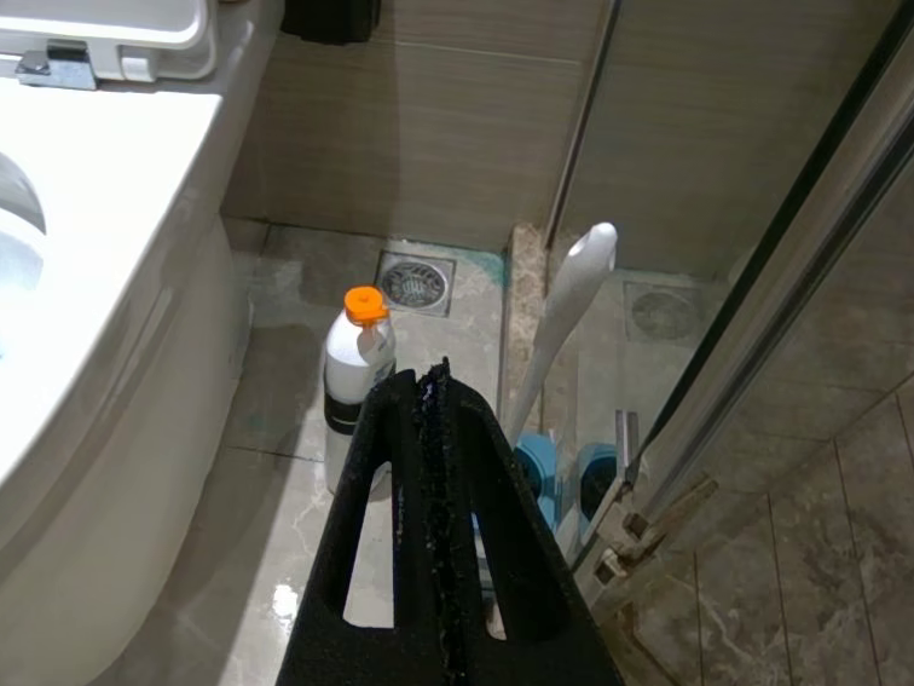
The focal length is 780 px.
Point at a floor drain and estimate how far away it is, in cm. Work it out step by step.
Position in the image: (410, 276)
Endpoints: (378, 278), (448, 288)
Size in pixels = sqrt((448 - 378)^2 + (288 - 278)^2) = 71 px
Real size ≈ 9.0 cm
Depth = focal length * real size / size in pixels = 780 * 9.0 / 71 = 98.9 cm
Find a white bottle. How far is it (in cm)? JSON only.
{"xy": [362, 343], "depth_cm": 63.4}
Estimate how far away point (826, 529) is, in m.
0.800
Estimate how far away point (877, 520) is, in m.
0.810
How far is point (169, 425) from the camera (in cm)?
73.7
